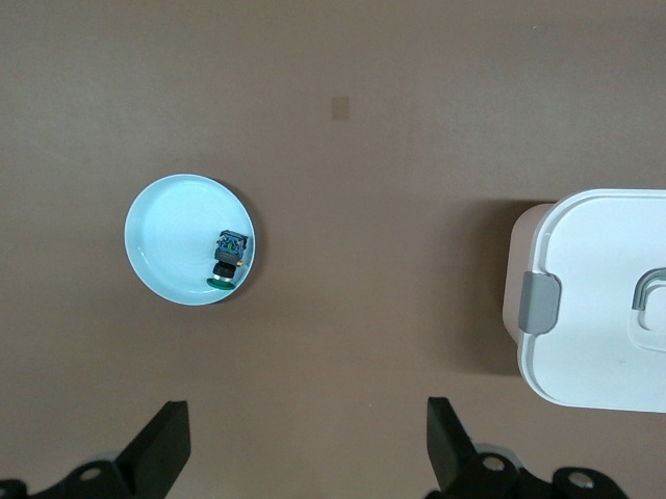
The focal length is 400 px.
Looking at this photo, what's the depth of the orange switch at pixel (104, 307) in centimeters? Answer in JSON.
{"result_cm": null}

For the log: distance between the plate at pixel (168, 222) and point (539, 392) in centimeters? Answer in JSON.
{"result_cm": 52.1}

